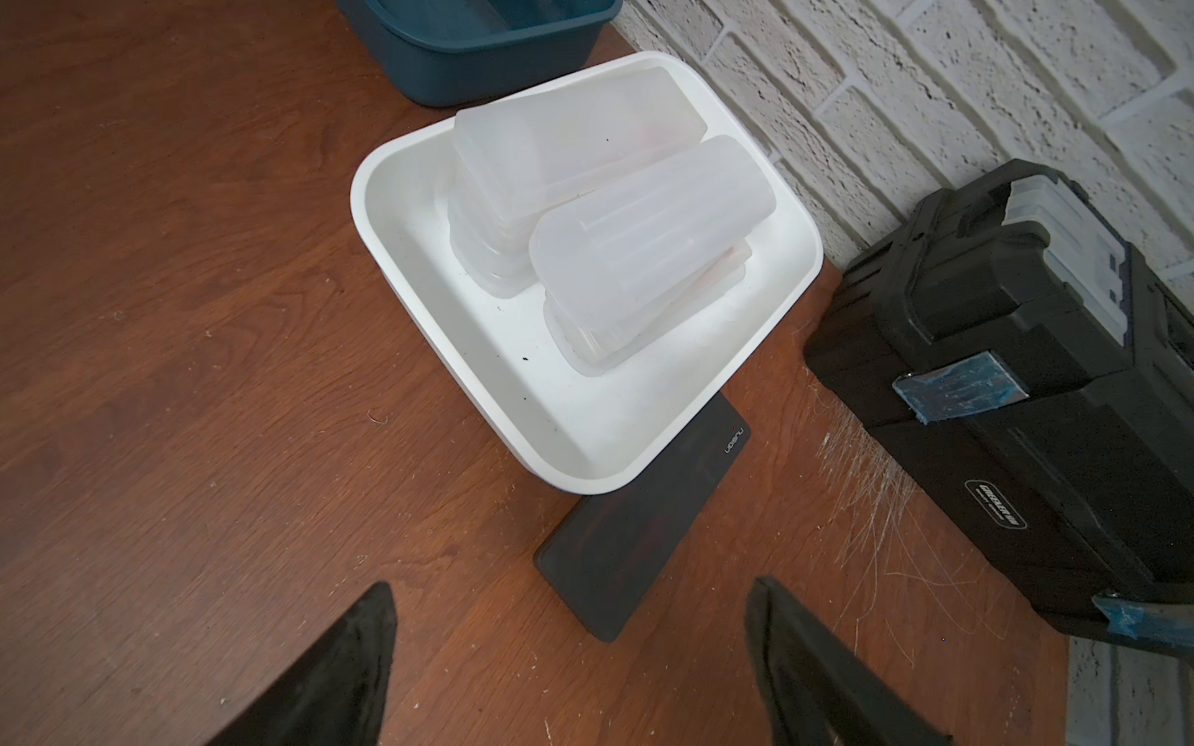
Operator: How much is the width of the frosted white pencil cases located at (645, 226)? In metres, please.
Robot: 0.077 meters
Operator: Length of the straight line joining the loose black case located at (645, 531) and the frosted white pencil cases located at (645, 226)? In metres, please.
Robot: 0.196 meters
